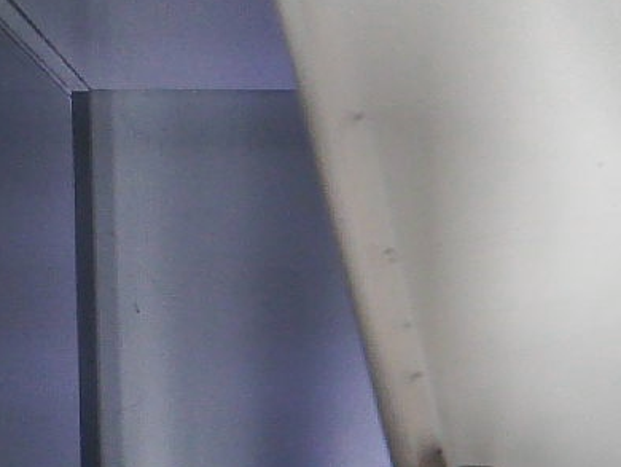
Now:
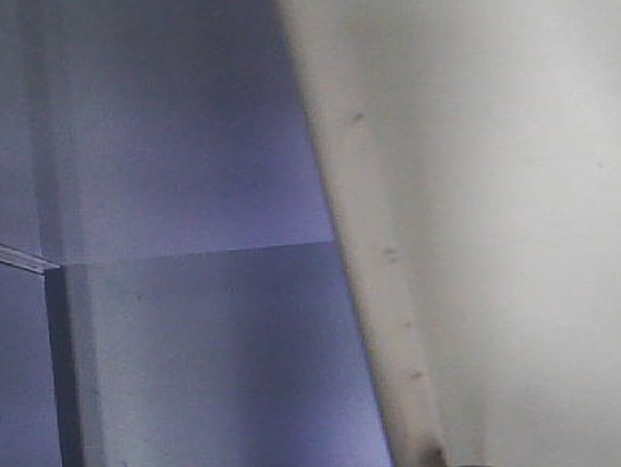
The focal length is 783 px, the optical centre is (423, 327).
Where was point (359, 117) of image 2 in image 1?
moved
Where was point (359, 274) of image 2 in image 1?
moved
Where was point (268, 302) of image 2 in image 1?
[288, 159]
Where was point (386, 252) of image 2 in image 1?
moved
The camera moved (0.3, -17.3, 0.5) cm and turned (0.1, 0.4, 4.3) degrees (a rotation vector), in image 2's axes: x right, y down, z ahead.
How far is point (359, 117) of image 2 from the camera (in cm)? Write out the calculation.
In image 1: it moved, so can't triangulate
Depth by eye: about 13.4 cm
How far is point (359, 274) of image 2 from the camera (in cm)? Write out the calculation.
In image 1: it moved, so can't triangulate
Depth by eye: about 13.8 cm
